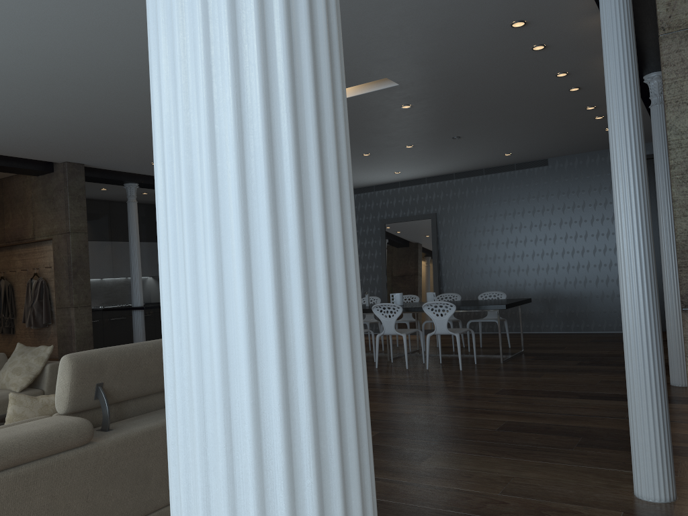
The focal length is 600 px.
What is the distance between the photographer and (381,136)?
7.81 meters

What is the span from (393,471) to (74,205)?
633 cm

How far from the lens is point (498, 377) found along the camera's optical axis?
254 inches

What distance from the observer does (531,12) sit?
14.0 feet

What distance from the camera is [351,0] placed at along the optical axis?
3.89m

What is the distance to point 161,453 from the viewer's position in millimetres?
2685

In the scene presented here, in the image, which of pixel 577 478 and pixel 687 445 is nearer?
pixel 577 478

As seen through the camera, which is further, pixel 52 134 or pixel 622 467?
pixel 52 134

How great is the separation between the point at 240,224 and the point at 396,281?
444 inches

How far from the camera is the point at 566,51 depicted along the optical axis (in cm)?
510

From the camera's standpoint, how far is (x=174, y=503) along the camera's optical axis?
477 mm

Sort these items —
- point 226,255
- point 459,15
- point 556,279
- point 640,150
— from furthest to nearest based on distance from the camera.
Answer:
point 556,279 > point 459,15 > point 640,150 > point 226,255

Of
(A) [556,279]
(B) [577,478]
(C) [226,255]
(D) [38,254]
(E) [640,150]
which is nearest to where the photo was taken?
(C) [226,255]

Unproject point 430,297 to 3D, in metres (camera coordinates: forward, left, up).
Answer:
(8.36, -1.21, -0.55)

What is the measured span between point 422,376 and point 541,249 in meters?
4.57

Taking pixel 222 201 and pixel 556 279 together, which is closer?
pixel 222 201

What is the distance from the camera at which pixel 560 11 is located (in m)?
4.28

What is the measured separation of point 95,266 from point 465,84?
27.4ft

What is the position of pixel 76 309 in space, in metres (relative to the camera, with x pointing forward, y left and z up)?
(8.03, 3.61, -0.69)

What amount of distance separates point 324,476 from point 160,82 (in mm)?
332

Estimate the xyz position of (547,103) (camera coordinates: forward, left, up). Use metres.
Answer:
(6.70, -2.29, 1.74)

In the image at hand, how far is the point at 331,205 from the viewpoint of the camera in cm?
48

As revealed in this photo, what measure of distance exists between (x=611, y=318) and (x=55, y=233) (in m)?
8.59
